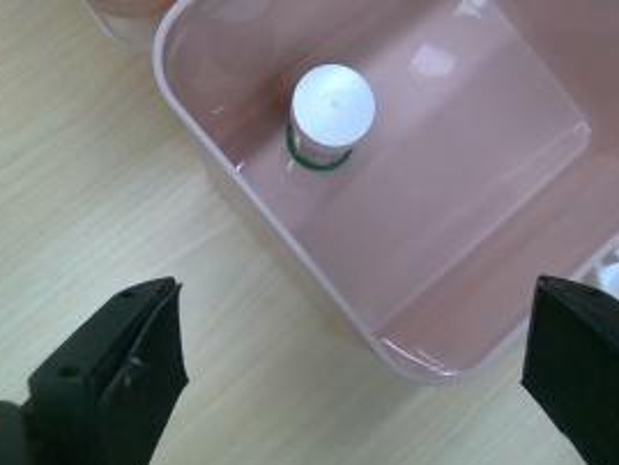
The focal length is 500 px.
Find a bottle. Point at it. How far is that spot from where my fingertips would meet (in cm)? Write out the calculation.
Where the fingertips would meet: at (348, 309), depth ≈ 11.4 cm
Bottle: at (332, 118), depth ≈ 23.7 cm
Ahead = object depth − fingertip depth = 23.7 − 11.4 = 12.3 cm
Right of the fingertips ≈ 0.3 cm
Down from the fingertips ≈ -8.2 cm
Distance = √(ahead² + right² + down²) = √(12.3² + 0.3² + (-8.2)²) = 14.8 cm
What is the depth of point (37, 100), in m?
0.274
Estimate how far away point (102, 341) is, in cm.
7.3
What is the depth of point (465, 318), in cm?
21.9
